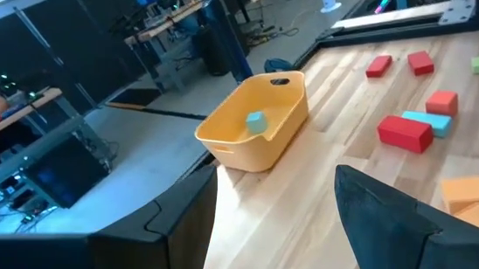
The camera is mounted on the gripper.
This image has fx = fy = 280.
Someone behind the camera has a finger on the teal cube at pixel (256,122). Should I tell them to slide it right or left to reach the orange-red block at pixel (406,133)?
Right
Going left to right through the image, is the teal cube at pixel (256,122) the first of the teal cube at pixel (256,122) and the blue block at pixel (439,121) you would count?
Yes
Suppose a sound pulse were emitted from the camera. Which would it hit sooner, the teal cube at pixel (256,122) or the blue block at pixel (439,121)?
The blue block
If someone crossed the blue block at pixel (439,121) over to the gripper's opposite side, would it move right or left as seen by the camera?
Left
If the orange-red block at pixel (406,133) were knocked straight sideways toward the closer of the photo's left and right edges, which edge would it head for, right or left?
Right
